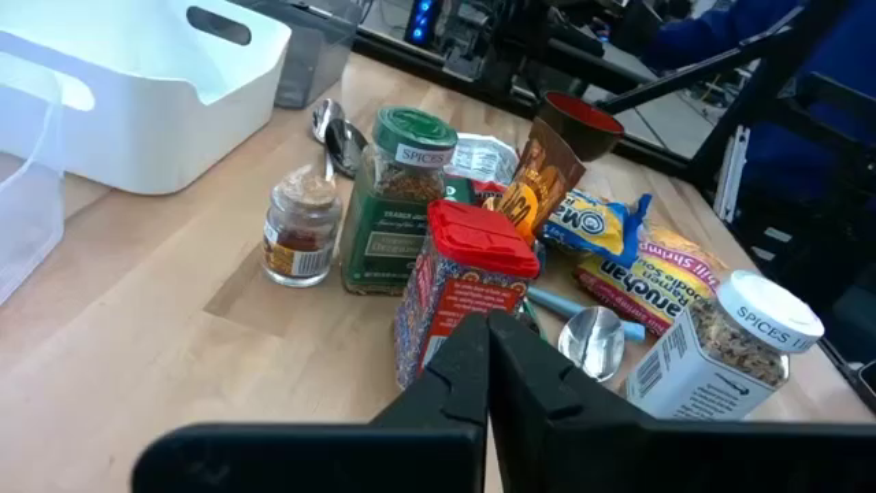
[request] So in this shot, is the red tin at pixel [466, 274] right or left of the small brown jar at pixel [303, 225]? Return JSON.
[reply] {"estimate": "right"}
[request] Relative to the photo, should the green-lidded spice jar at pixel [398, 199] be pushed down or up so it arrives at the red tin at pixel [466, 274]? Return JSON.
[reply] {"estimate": "down"}
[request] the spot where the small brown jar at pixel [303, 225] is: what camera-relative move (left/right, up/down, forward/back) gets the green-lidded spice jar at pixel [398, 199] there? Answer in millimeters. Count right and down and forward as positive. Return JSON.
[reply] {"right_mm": -51, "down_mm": 13, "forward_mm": 4}
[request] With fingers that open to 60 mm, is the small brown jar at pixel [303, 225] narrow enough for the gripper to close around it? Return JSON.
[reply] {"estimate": true}
